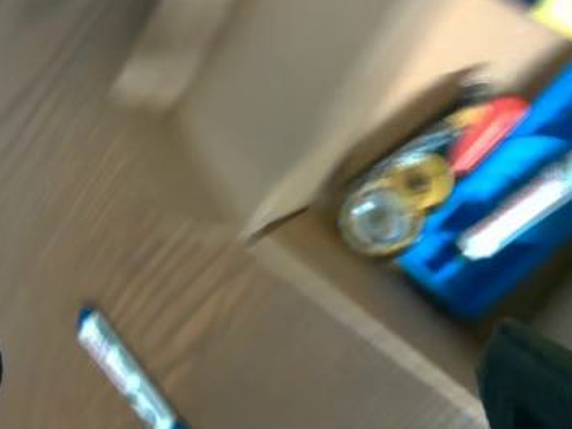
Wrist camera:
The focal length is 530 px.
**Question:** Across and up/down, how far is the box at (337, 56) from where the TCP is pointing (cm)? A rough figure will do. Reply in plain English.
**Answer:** Go 5 cm right and 1 cm up.

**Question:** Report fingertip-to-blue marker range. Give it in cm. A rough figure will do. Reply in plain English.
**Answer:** 31 cm from the fingertips.

